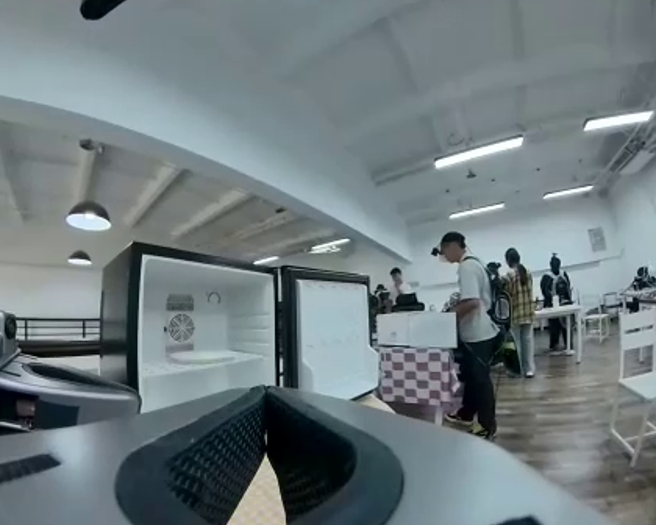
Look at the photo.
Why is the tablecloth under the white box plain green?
It isn't plain green; the cloth has a checkered pattern in purplish and pale squares.
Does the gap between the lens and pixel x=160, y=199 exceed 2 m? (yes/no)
yes
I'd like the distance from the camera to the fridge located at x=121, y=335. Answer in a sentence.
The fridge located at x=121, y=335 sits about 0.32 m away.
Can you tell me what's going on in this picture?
A small appliance with a white interior stands open near the camera, while people, some wearing backpacks, stand around tables and white chairs in a large room with a wood-look floor.
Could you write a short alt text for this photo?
A wide-angle view of a bright white room with an open mini fridge in front and several people standing near tables.
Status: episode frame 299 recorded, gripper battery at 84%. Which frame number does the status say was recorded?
The status says frame 299 was recorded.
